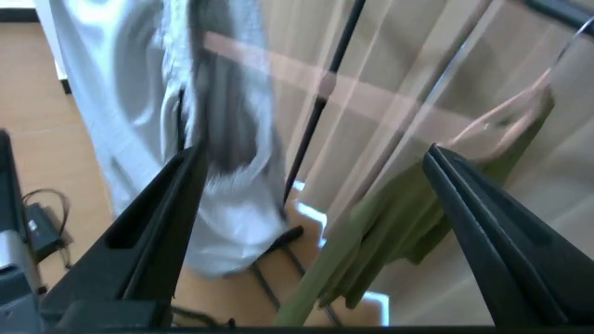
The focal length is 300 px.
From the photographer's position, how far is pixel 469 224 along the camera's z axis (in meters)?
0.139

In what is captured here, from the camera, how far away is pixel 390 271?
1032 millimetres
